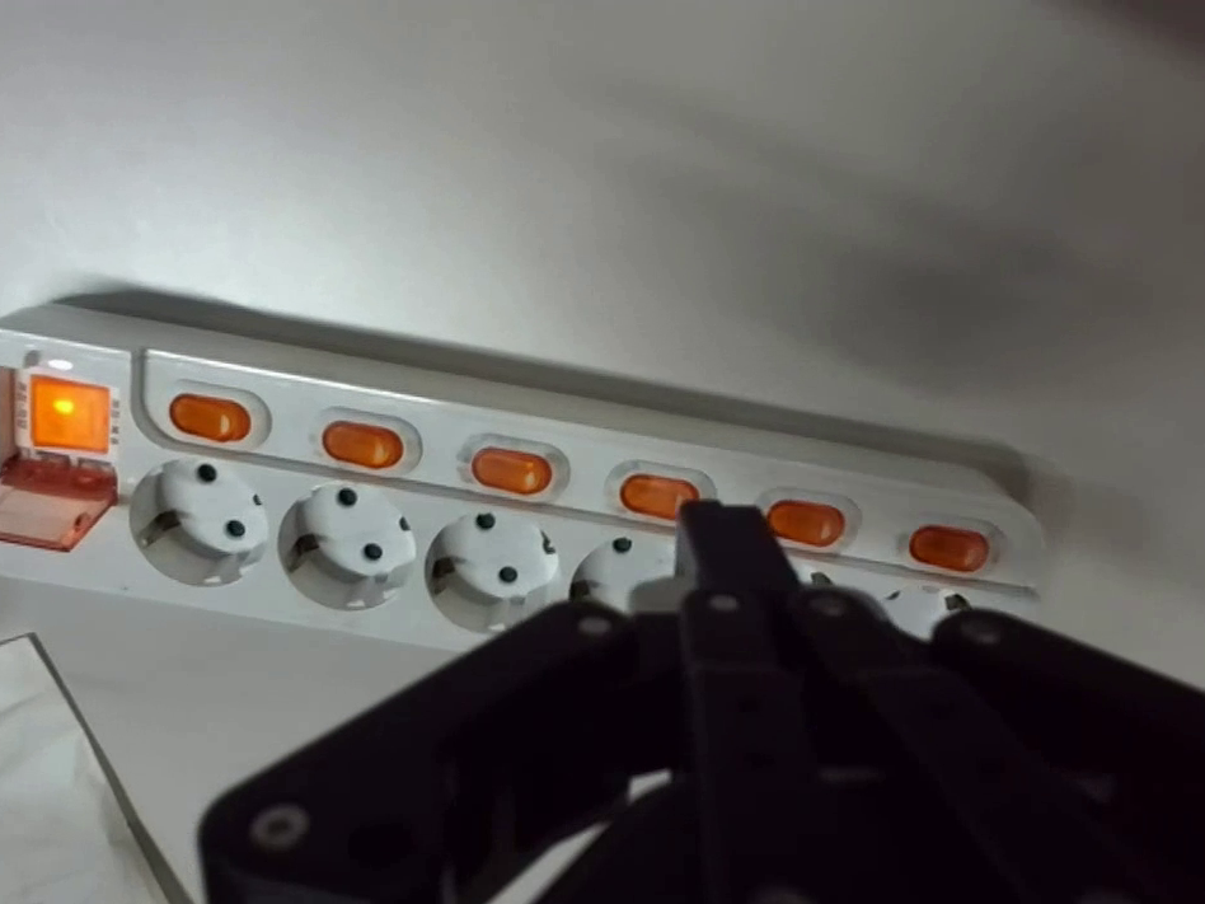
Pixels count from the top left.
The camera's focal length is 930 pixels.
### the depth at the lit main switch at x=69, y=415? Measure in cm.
25.9 centimetres

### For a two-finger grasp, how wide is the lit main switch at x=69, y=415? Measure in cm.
2.3 centimetres

